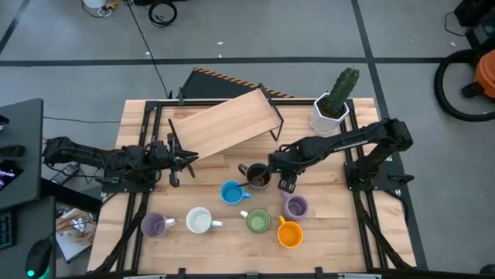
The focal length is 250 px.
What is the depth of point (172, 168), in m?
0.801
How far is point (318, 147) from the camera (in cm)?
69.2
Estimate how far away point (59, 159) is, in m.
0.811
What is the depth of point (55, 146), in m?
0.825
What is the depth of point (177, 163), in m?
0.799
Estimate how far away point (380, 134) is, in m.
0.645
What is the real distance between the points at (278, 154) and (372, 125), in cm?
26.9
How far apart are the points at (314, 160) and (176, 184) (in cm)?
43.4
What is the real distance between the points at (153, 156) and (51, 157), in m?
0.328
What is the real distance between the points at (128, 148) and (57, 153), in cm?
24.4
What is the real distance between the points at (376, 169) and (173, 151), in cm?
71.9
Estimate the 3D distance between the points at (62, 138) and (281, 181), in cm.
75.1
